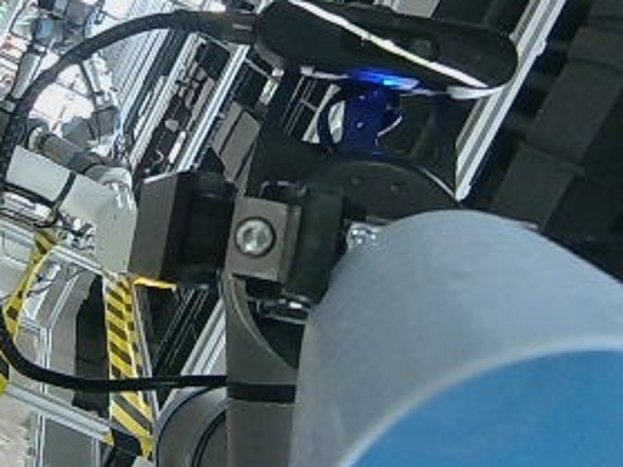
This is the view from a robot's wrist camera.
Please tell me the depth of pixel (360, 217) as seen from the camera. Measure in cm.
29.9 cm.
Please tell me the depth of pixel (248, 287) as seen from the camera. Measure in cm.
24.5 cm.
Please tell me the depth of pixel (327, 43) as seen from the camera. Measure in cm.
34.6 cm.
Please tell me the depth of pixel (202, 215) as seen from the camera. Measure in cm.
25.2 cm.
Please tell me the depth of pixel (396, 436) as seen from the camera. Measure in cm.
20.5 cm.
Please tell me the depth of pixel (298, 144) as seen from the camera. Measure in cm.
34.7 cm.
